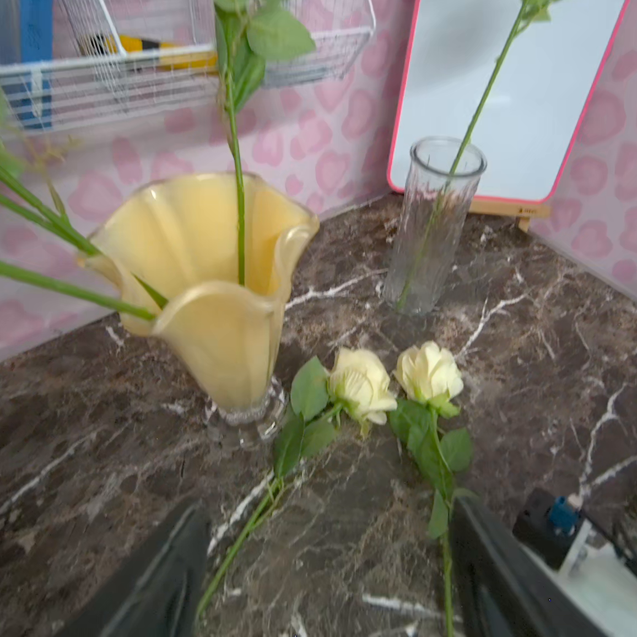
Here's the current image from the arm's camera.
the cream rose at pixel (358, 383) depth estimate:
37.1 cm.
approach-axis distance from the gripper tips to the yellow vase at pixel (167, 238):
20.9 cm.
offset from gripper axis to the yellow vase:
12.3 cm to the left, 0.3 cm up.
